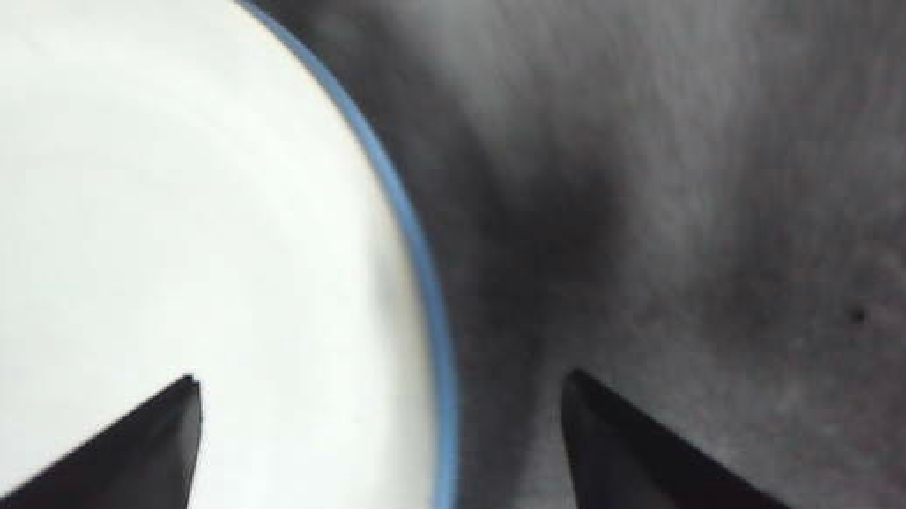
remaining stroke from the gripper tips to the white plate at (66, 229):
7.8cm
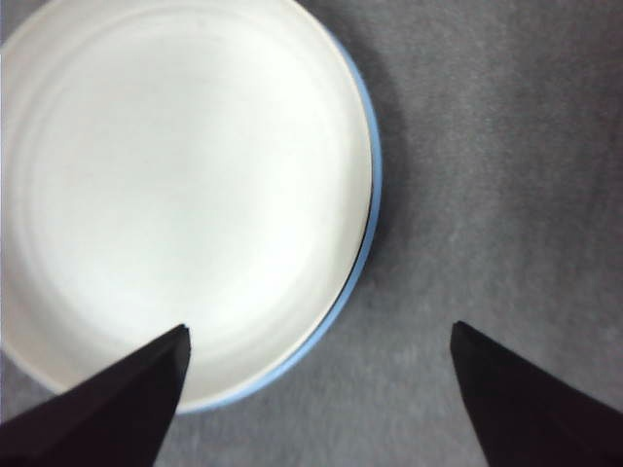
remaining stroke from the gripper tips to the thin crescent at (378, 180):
7.4cm
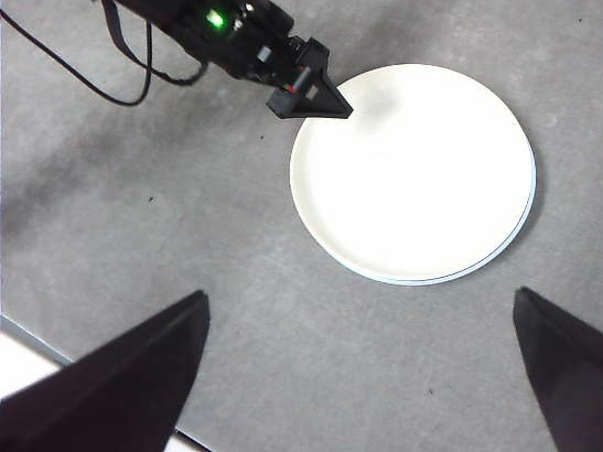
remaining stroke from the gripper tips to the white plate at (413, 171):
31.7cm
